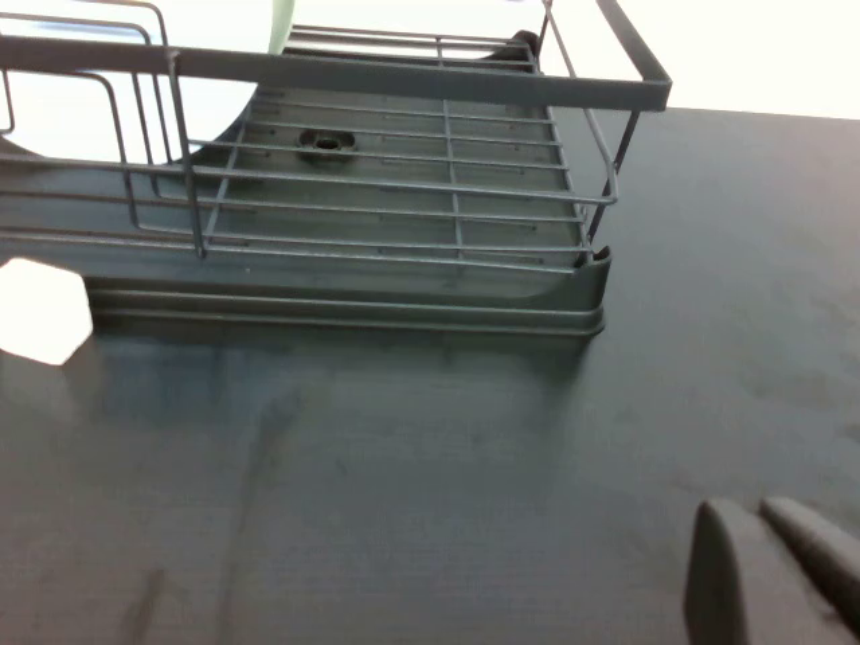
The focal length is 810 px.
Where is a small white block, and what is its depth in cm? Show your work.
Position in the image: (46, 319)
Edge pixels: (46, 265), (46, 363)
Apparent span = 363 - 265 = 98 px
True span ≈ 4.3 cm
Distance = focal length * true span / apparent span = 810 * 4.3 / 98 = 35.5 cm
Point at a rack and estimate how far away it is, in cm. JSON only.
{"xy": [386, 187], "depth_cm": 42.7}
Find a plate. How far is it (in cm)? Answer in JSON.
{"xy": [63, 117], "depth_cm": 44.3}
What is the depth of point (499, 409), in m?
0.363
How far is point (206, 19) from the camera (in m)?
0.426
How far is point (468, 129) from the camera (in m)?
0.535
